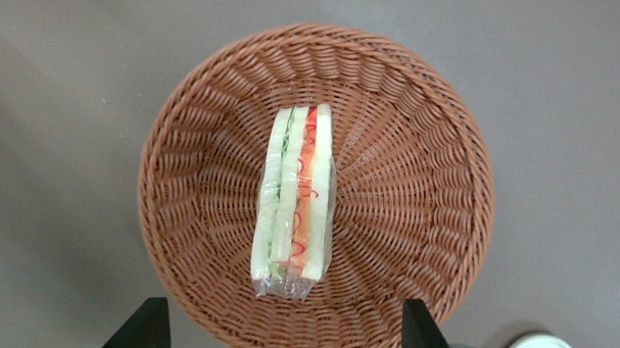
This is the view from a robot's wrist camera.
(1) How far is the sandwich from the closed-fingertip point along each camera axis (x right, y down, z forward)? Report x, y, z in cm, measured from the fingertips.
Solution: (-0.5, -3.5, 11.3)
